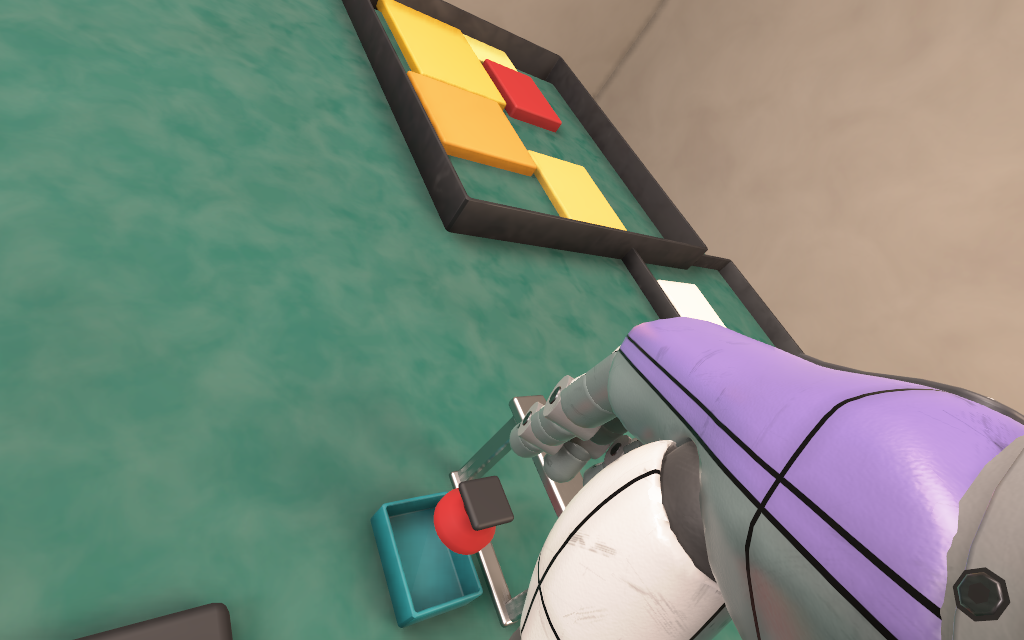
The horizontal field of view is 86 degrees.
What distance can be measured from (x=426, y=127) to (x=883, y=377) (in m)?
0.70

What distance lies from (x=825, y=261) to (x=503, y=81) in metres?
1.97

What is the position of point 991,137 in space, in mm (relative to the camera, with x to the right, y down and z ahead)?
(1743, -663, 2013)

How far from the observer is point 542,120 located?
3.455 feet

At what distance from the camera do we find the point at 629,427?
120mm

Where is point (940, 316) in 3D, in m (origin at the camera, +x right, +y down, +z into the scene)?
(1.634, -0.013, 2.111)

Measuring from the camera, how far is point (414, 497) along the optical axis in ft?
1.30

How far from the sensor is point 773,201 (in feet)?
8.58

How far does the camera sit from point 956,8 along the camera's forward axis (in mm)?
2104

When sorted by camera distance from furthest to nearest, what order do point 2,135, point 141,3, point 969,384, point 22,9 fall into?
point 969,384 > point 141,3 > point 22,9 > point 2,135

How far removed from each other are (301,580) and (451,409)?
0.19m

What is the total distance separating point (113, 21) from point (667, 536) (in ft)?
2.50

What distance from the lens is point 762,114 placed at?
2671mm

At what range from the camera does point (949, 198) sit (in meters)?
2.10

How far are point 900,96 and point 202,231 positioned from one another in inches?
105.19

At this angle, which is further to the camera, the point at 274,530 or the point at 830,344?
the point at 830,344

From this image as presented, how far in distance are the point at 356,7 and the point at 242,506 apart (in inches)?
32.85

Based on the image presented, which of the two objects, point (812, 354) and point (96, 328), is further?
point (812, 354)

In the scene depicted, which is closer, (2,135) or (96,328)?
(96,328)

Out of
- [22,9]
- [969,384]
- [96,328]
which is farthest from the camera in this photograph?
[969,384]

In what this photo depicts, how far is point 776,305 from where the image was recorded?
8.498 feet

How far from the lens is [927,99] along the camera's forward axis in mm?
2165

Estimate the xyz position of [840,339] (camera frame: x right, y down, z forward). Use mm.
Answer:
(1410, 84, 2376)
